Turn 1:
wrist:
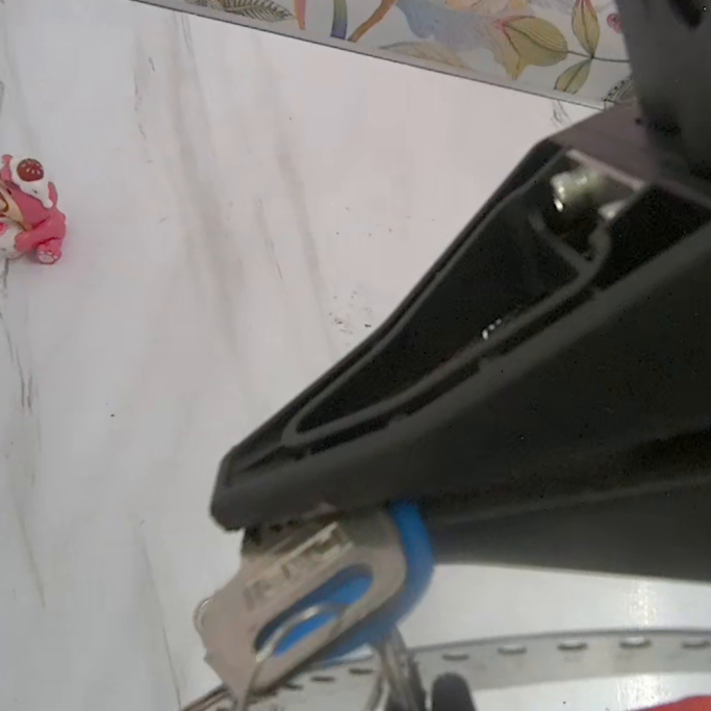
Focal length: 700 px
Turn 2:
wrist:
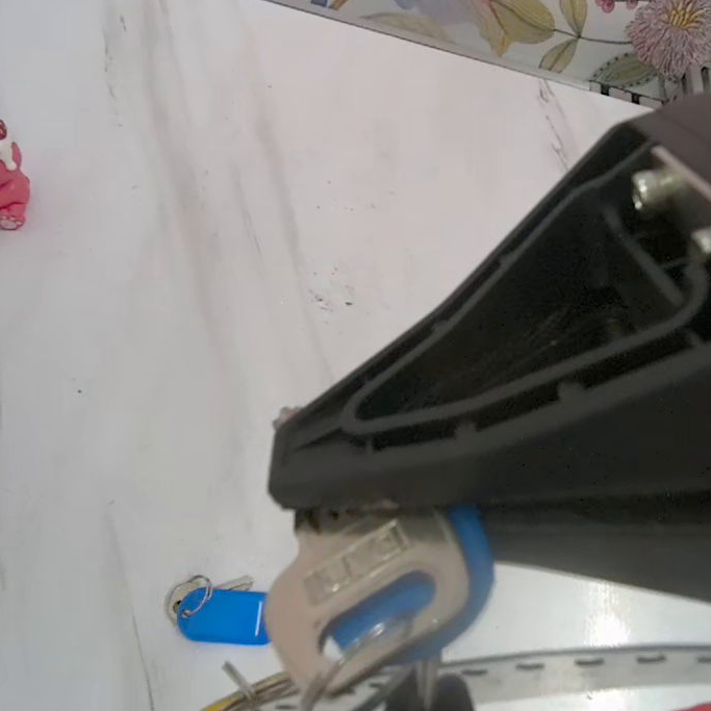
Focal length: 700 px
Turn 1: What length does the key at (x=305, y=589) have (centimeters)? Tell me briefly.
It's about 3.0 centimeters long.
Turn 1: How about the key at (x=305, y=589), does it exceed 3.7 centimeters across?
no
